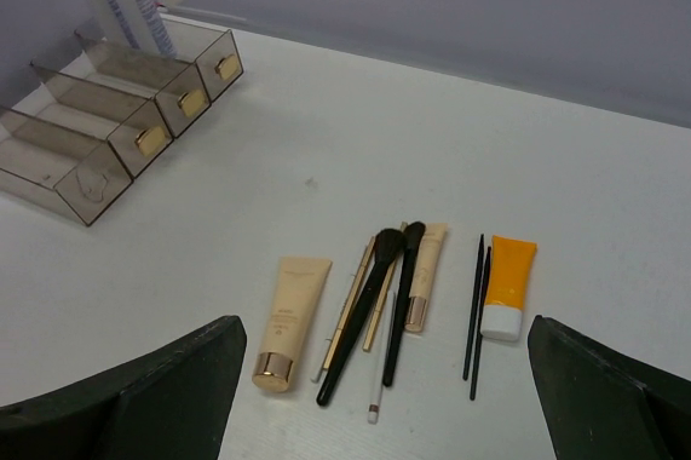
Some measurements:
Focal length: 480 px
Question: To wedge a folded napkin into the gap between the white pencil at x=391, y=294 and the gold cap at x=272, y=367, which side of the gold cap at x=272, y=367 should it go against, from the camera's view: left or right?
Answer: Right.

Question: Going to the white pencil at x=391, y=294 after the gold cap at x=272, y=367, would the gripper head left or right?
Answer: Right.

Question: A caption banner slides in from one edge of the photo. From which edge, top or bottom, must it come to cover the gold cap at x=272, y=367 before the white pencil at x=391, y=294?
Answer: Bottom.

